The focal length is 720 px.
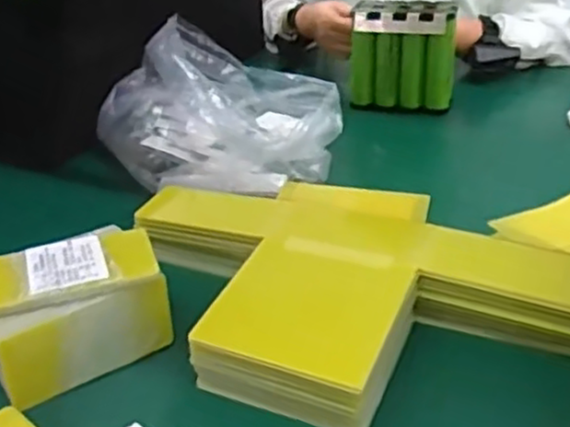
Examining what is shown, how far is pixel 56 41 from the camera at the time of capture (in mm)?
911

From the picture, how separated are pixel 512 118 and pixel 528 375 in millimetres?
536

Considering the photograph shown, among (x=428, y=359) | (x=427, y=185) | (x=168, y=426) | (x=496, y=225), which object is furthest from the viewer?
(x=427, y=185)

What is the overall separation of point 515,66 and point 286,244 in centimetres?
62.3

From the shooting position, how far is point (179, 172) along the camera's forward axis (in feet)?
2.685

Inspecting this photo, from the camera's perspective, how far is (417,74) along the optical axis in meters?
0.984

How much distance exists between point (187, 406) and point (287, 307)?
108mm

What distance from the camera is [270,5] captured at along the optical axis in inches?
49.84

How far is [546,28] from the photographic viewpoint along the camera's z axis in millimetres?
1100

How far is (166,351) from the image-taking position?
1.943ft

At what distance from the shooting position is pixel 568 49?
109.8cm

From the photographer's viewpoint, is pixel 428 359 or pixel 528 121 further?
pixel 528 121

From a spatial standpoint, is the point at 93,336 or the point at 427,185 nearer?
the point at 93,336

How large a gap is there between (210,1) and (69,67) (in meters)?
0.277

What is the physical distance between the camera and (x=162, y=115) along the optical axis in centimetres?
89.2

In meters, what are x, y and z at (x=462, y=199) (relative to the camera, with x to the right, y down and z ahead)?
(0.216, -0.018, 0.906)

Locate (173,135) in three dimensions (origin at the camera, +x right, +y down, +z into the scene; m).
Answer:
(-0.136, -0.095, 0.861)

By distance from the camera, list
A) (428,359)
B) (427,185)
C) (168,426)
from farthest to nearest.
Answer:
(427,185), (428,359), (168,426)

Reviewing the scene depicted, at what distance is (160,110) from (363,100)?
0.294 metres

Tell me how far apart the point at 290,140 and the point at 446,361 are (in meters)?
0.313

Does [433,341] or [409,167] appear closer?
[433,341]

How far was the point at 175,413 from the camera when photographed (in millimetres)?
528

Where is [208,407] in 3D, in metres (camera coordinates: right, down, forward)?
(-0.057, 0.143, 0.535)
